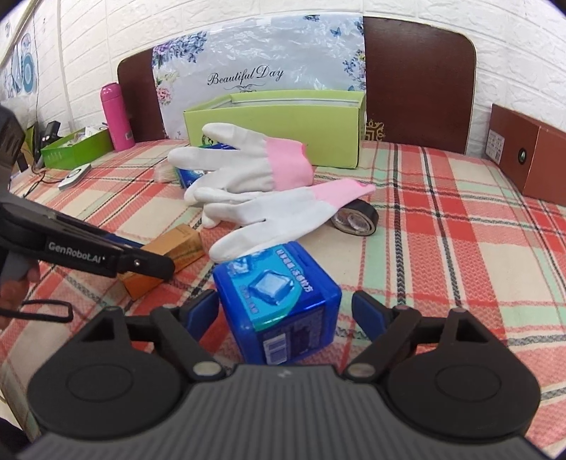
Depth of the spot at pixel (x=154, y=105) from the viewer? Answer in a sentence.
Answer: The camera sees the spot at pixel (x=154, y=105) at a depth of 22.1 inches.
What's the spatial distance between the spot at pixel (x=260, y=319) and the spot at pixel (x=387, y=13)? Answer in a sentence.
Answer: The direct distance between the spot at pixel (x=260, y=319) and the spot at pixel (x=387, y=13) works out to 20.6 inches.
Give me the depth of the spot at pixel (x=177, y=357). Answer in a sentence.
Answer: The spot at pixel (x=177, y=357) has a depth from the camera of 2.4 inches.
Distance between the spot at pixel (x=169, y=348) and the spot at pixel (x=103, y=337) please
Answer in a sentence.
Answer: The segment joining the spot at pixel (x=169, y=348) and the spot at pixel (x=103, y=337) has a length of 1.2 inches.
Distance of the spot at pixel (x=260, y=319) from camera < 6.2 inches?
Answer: Yes.
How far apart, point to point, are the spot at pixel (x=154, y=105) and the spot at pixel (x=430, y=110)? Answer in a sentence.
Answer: Going straight from the spot at pixel (x=154, y=105) to the spot at pixel (x=430, y=110) covers 24.8 inches.
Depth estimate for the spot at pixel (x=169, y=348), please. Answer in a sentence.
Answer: The photo places the spot at pixel (x=169, y=348) at a depth of 2.6 inches.
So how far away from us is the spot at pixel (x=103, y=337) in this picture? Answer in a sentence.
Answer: From the look of it, the spot at pixel (x=103, y=337) is 2.8 inches from the camera.
